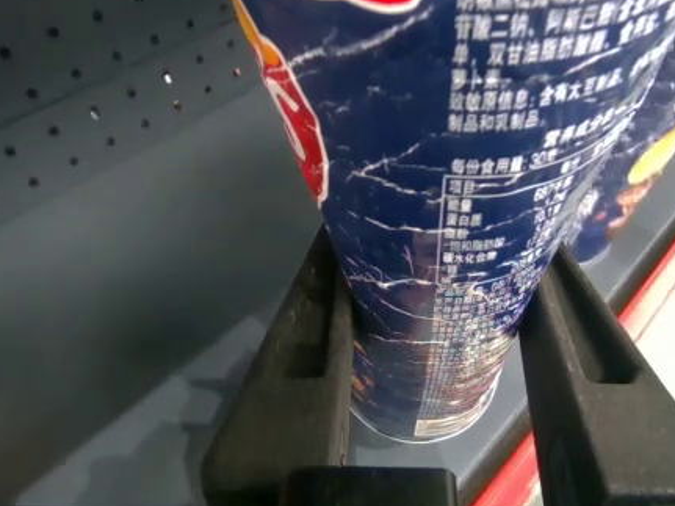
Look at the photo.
So how far away from us is the can at pixel (437, 184) in this picture?
a: 4.2 centimetres
b: 6.1 centimetres
c: 8.8 centimetres
d: 12.8 centimetres
b

Would you say the spot at pixel (144, 406) lies more than 17 centimetres from where the camera is?
a: No
b: Yes
b

What's the distance between the can at pixel (437, 184) and the spot at pixel (38, 113)?
a: 30.4 centimetres
b: 75.1 centimetres
c: 118.0 centimetres
d: 47.8 centimetres
a

am i right that the spot at pixel (282, 400) is further from camera than the spot at pixel (38, 113)
a: No
b: Yes
a

